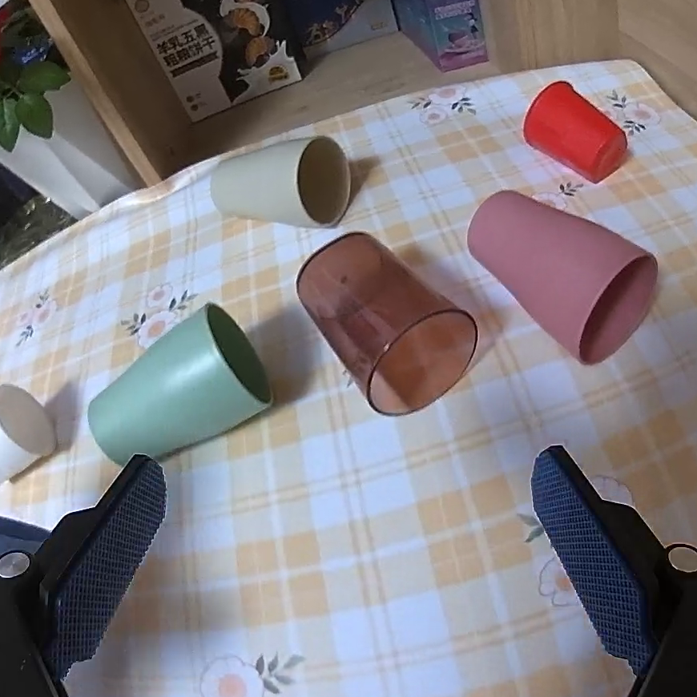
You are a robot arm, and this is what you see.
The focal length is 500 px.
the depth move for the white vase at (78, 167) to reach the green cup at (198, 380), relative to the camera, is closer
direction to move the green cup at (198, 380) to reach the white cup at (11, 435), left or right: left
The red cup at (567, 128) is the target; the vertical direction the green cup at (198, 380) needs to travel in the image is up.
